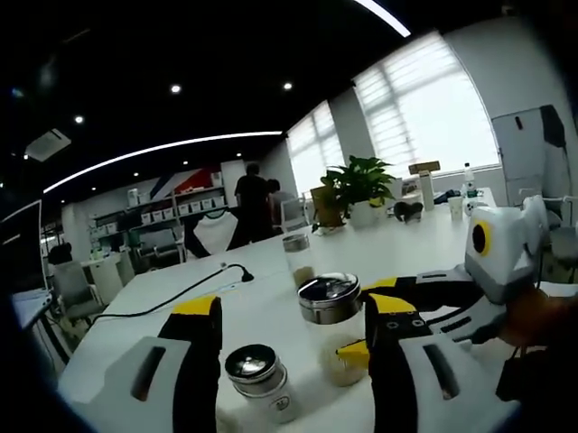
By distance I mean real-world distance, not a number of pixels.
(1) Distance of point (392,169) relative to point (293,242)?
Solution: 244.3 centimetres.
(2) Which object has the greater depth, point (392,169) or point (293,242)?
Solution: Point (392,169).
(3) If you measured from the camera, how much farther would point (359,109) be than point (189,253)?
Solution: 135.4 centimetres.
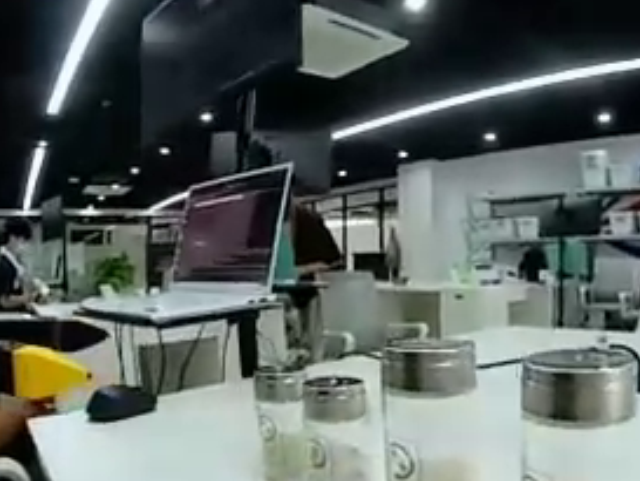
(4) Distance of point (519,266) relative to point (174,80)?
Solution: 488.0 centimetres.
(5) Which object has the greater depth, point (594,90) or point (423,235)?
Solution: Point (423,235).
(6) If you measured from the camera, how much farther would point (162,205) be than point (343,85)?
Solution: 109.5 centimetres.
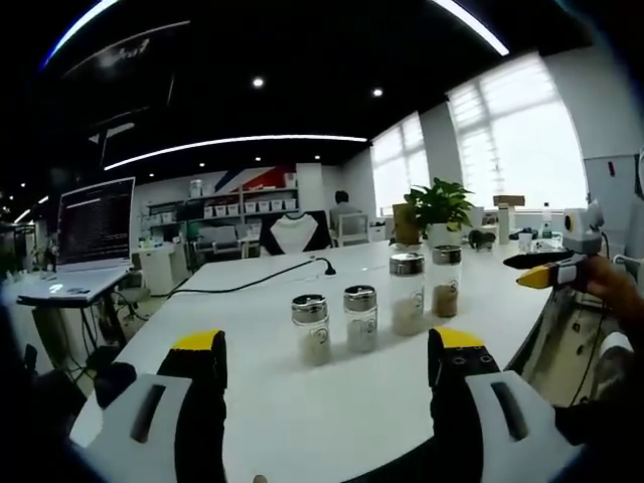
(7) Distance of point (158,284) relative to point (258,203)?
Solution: 309.6 centimetres.
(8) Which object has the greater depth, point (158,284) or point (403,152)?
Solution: Point (403,152).
